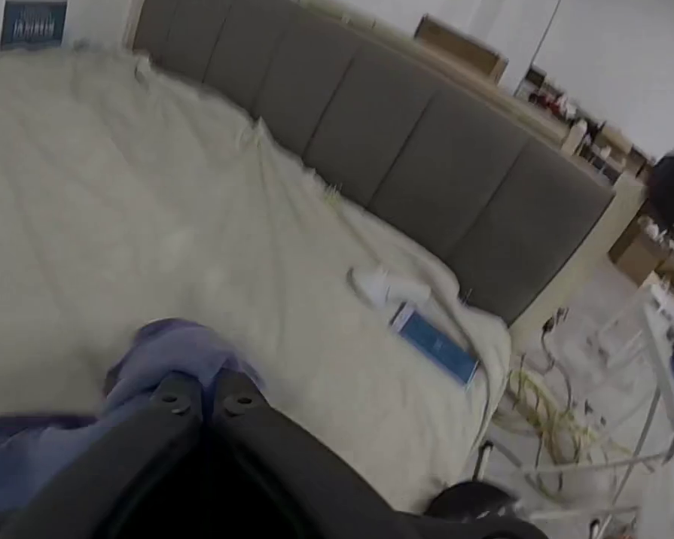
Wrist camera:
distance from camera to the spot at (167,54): 0.863 m
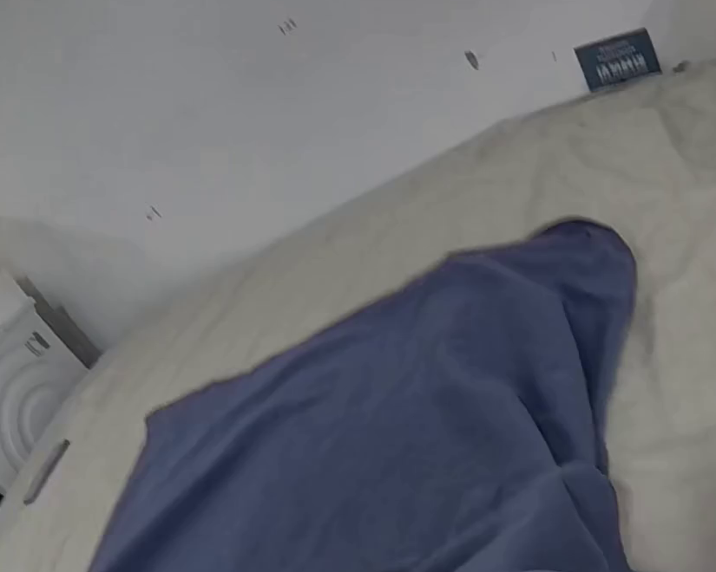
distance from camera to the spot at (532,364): 0.313 m
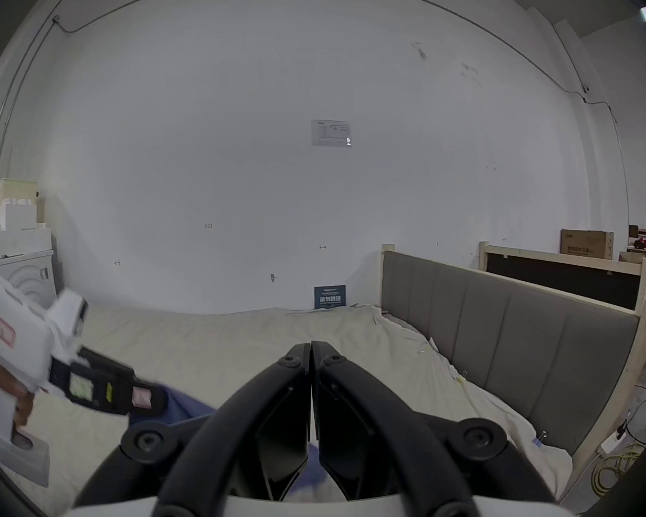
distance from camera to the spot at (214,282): 1.169 m
